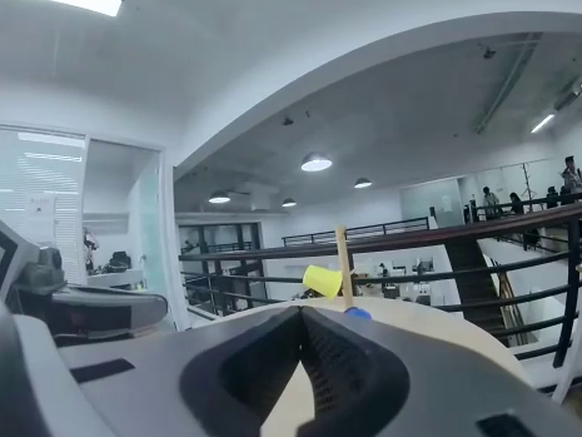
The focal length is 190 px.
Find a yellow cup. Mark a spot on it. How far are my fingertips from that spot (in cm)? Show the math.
Where the fingertips would meet: at (292, 302), depth ≈ 10.7 cm
Yellow cup: at (326, 282), depth ≈ 43.1 cm
Forward = object depth − fingertip depth = 43.1 − 10.7 = 32.4 cm
Right of the fingertips ≈ 5.9 cm
Down from the fingertips ≈ 11.0 cm
Straight-line distance = √(forward² + right² + down²) = √(32.4² + 5.9² + 11.0²) = 34.7 cm
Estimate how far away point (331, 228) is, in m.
6.478
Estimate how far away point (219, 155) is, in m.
4.225
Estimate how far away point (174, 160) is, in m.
2.125
